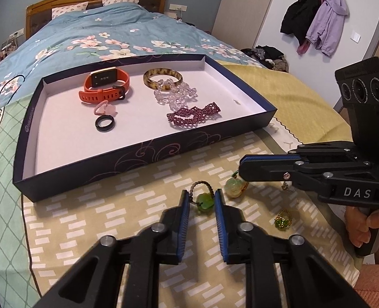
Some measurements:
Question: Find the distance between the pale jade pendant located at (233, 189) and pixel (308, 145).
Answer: 8.9 cm.

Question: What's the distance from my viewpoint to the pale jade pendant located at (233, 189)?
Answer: 13.7 cm.

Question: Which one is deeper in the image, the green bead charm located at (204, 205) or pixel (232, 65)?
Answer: Pixel (232, 65).

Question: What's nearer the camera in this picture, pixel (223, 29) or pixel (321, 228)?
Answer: Pixel (321, 228).

